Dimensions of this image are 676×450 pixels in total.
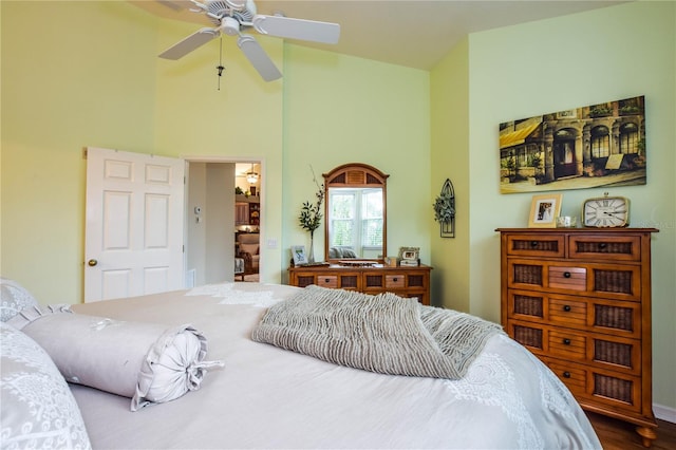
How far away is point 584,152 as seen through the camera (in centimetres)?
227

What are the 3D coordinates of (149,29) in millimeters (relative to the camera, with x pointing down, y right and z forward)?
(-2019, -1942, 3125)

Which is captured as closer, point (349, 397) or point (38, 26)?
point (349, 397)

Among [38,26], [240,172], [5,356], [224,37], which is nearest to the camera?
[5,356]

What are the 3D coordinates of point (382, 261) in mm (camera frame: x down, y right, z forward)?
(404, 497, 3361)

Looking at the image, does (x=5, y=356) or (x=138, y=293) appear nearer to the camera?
(x=5, y=356)

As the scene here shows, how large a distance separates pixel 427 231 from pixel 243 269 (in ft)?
13.8

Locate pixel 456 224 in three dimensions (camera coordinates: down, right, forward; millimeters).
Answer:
(-5, 1162, 2965)

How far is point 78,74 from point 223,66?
1254mm

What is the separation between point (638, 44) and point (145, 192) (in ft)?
13.8

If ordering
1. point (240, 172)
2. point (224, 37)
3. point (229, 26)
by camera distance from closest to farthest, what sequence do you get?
1. point (229, 26)
2. point (224, 37)
3. point (240, 172)

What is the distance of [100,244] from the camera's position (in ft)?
9.03

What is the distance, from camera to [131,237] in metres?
2.90

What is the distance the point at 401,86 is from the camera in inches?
140

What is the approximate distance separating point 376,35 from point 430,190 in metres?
1.72

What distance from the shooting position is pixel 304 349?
3.10 feet

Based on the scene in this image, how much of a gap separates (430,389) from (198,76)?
11.7 ft

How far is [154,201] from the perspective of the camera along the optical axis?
303cm

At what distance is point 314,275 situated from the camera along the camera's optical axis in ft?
9.96

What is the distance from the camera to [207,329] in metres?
1.17

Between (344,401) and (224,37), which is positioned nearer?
(344,401)

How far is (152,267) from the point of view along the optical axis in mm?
2996

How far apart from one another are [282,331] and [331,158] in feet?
8.82
